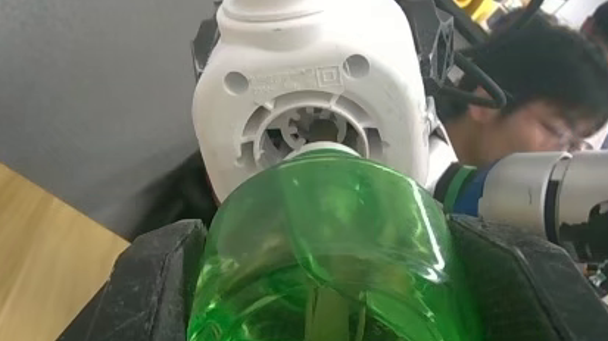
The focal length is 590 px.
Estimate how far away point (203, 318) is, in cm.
8.2
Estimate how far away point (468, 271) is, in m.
0.083
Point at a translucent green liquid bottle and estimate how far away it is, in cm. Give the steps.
Pixel: (333, 334)
Edges: (201, 274), (478, 335)
Span in pixels = sqrt((478 - 201)^2 + (335 - 274)^2) = 284 px
True span ≈ 4.0 cm
Depth = focal length * true span / span in pixels = 590 * 4.0 / 284 = 8.3 cm
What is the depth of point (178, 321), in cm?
7.7
